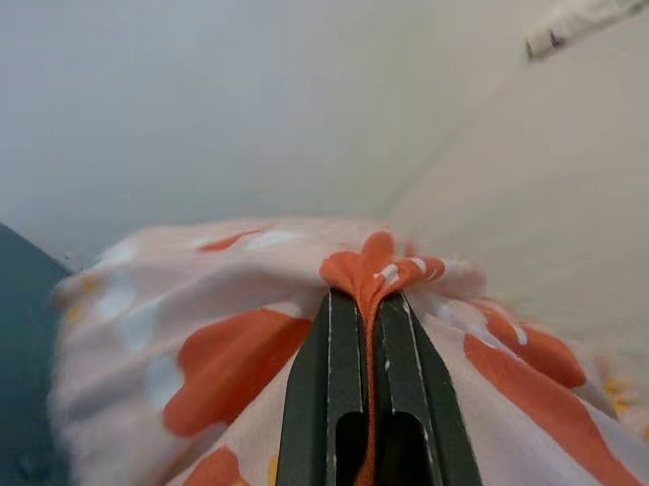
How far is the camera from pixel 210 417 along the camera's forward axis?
0.376 feet

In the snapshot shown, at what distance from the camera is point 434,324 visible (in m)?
0.115

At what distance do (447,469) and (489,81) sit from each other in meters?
1.073

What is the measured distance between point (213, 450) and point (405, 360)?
4.6cm

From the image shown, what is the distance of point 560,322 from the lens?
0.445 m

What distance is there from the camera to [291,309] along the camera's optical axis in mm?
119

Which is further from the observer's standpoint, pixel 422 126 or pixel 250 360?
pixel 422 126

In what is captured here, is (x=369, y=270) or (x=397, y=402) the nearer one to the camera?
(x=397, y=402)

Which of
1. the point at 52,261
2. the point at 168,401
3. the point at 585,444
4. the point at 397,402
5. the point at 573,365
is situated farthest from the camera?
the point at 52,261

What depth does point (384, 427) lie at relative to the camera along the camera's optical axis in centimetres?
7.0

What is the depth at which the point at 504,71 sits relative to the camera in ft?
3.254

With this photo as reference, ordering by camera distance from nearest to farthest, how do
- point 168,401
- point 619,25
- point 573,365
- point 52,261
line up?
point 168,401, point 573,365, point 52,261, point 619,25

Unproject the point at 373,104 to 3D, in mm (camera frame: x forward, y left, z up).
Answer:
(880, -104, 295)

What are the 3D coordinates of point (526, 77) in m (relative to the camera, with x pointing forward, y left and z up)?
(1.023, -0.500, 0.413)

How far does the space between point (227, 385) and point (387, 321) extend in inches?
2.29

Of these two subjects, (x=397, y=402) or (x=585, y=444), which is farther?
(x=585, y=444)

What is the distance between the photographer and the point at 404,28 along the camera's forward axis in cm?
88.3

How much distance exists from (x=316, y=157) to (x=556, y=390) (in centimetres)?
77.3

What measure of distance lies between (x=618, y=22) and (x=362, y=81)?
54.4cm

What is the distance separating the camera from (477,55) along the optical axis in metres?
0.957

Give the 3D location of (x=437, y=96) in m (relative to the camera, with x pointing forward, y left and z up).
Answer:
(0.932, -0.254, 0.332)

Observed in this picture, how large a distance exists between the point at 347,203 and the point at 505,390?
790mm

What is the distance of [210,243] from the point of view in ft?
0.597
